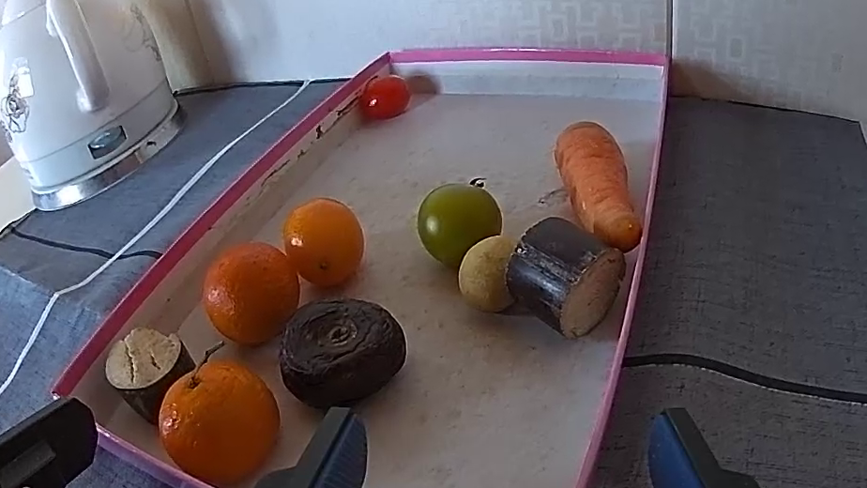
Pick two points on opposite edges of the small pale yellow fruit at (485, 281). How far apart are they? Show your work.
True size ≈ 2.6 cm
Edges: (483, 310), (489, 237)
Size in pixels = √((489 - 483)² + (310 - 237)²) = 73 px
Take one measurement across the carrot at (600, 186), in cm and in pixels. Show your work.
True size ≈ 2.4 cm
Edges: (570, 197), (627, 178)
Size in pixels = √((627 - 570)² + (197 - 178)²) = 60 px
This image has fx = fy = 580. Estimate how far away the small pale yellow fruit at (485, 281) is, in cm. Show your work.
Distance = focal length × true size / size in pixels = 580 × 2.6 / 73 = 20.7 cm
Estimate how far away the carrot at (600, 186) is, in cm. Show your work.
Distance = focal length × true size / size in pixels = 580 × 2.4 / 60 = 23.2 cm
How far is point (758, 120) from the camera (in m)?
0.303
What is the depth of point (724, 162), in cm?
27.3
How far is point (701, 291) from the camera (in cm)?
21.0
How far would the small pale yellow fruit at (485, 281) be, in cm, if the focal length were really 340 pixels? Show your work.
Distance = focal length × true size / size in pixels = 340 × 2.6 / 73 = 12.1 cm
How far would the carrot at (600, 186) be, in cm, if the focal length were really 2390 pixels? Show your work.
Distance = focal length × true size / size in pixels = 2390 × 2.4 / 60 = 95.6 cm
